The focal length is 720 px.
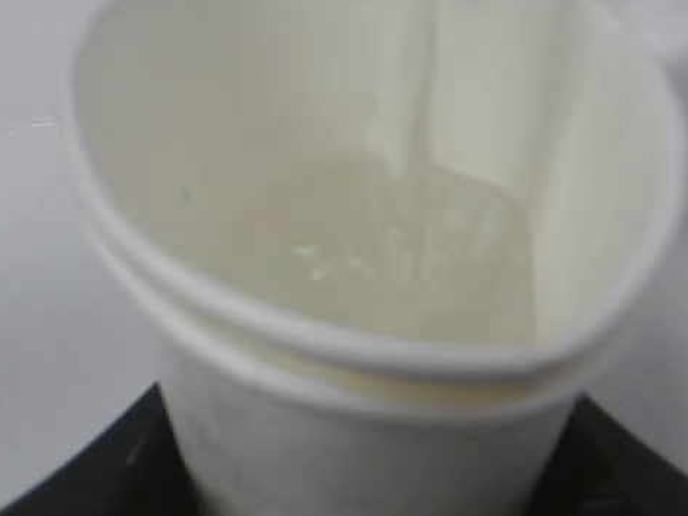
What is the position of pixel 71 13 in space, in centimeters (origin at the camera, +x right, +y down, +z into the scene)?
(-9.1, -8.2, 24.6)

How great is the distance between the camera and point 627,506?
0.249 feet

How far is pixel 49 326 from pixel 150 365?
1.21 inches

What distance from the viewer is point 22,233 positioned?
196mm

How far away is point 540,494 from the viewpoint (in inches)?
3.96

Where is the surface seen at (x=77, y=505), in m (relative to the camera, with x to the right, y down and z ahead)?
(-0.028, 0.026, 0.077)

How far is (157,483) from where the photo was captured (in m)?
0.09

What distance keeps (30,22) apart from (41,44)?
0.01 meters

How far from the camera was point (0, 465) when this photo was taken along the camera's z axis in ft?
0.53

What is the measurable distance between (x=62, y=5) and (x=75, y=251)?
10.6cm

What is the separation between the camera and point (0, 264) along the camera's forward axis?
19.2 cm

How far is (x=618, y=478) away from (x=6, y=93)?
0.21 meters

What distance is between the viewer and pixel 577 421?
9.4 centimetres

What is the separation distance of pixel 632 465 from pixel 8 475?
5.21 inches

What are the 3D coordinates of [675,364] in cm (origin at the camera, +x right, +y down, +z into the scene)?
(7.0, 2.3, 15.2)

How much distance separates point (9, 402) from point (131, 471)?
0.10 m

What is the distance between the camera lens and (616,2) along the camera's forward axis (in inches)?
8.41

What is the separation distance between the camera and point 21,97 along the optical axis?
0.23 m
